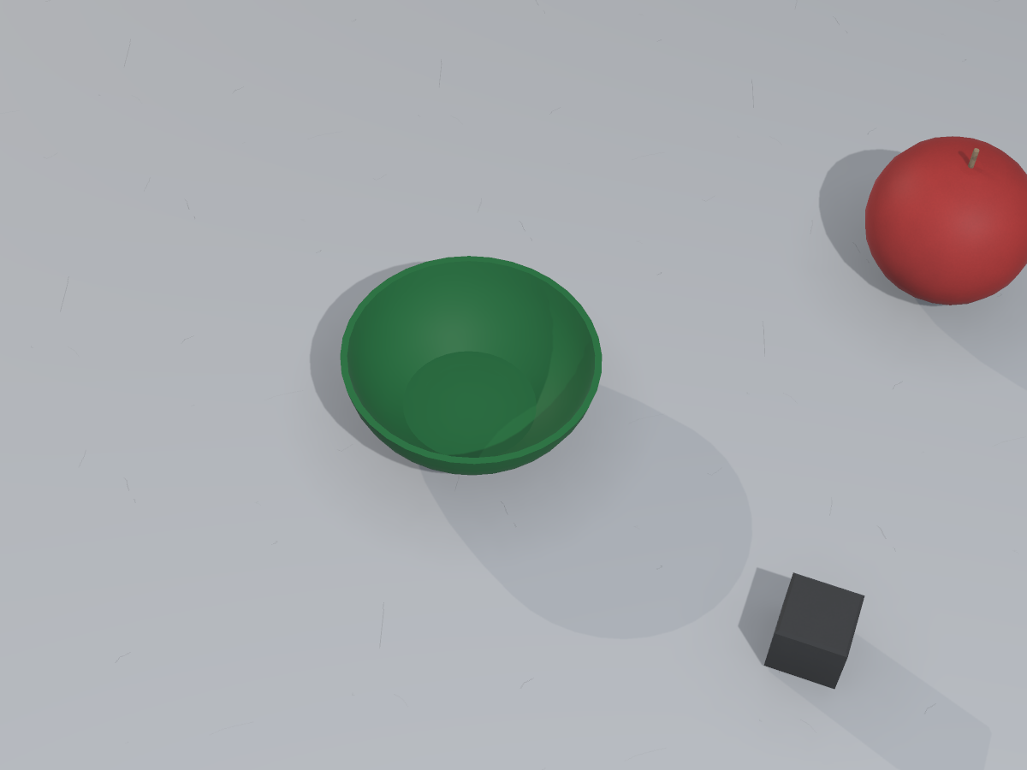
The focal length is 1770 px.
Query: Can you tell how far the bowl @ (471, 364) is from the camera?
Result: about 795 mm
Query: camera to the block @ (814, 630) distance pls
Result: about 692 mm
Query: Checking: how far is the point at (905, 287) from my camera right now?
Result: about 809 mm
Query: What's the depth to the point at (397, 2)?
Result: about 942 mm
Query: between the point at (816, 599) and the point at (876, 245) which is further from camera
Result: the point at (876, 245)
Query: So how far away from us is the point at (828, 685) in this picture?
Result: about 708 mm
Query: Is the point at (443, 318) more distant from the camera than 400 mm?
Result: yes
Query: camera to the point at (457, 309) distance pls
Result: about 796 mm
